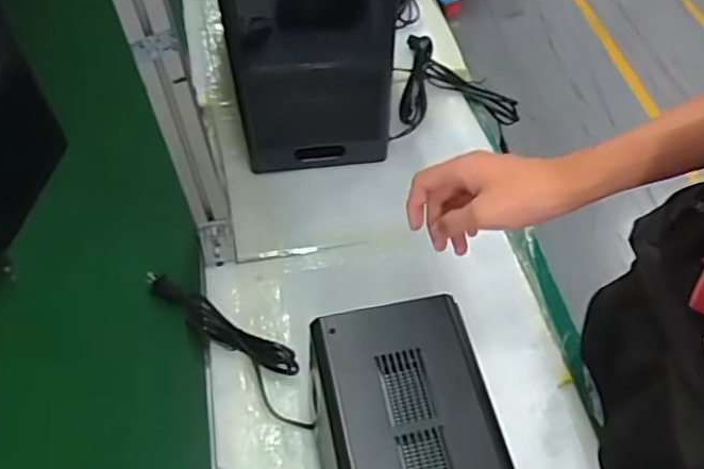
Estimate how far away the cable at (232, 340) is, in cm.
73.7
